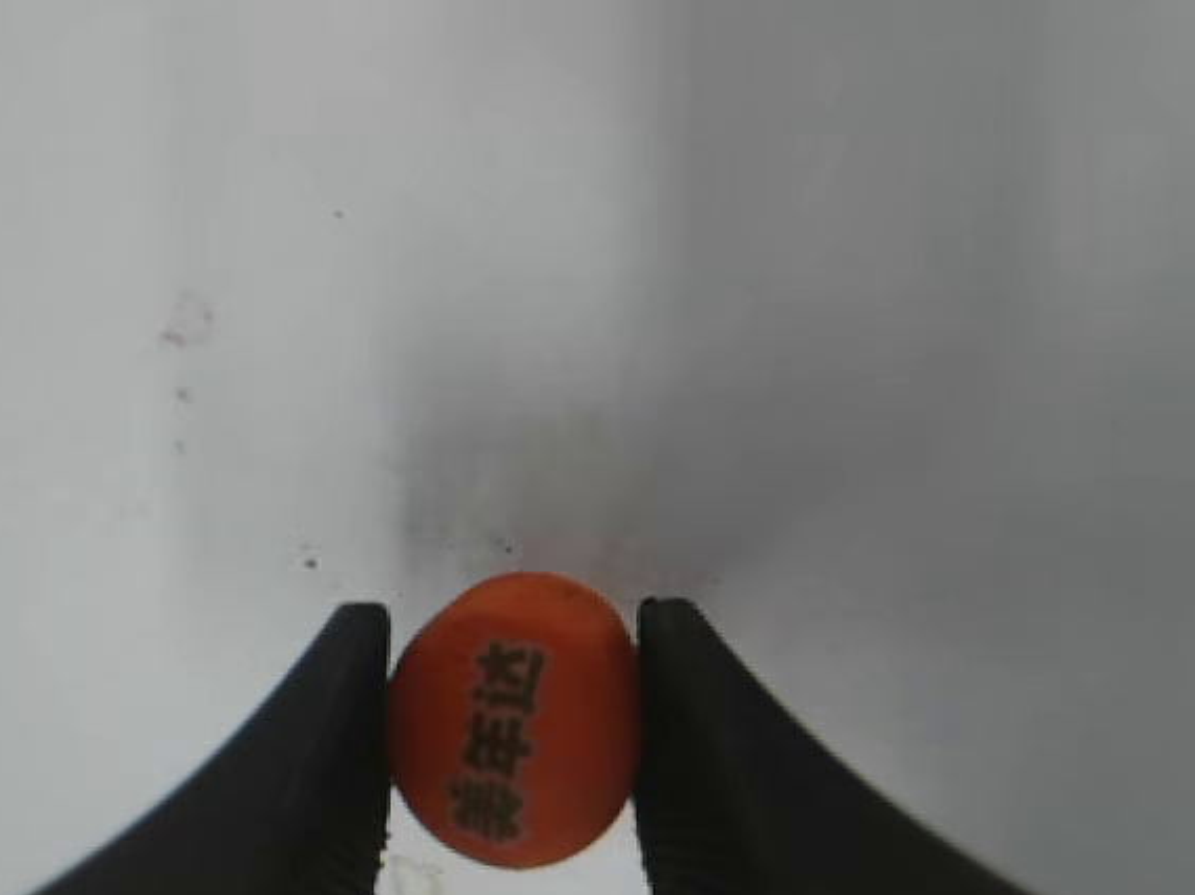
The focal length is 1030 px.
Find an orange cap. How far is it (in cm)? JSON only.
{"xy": [513, 721], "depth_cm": 10.4}
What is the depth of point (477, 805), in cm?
10.4
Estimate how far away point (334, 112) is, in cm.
12.4
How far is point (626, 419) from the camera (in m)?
0.12
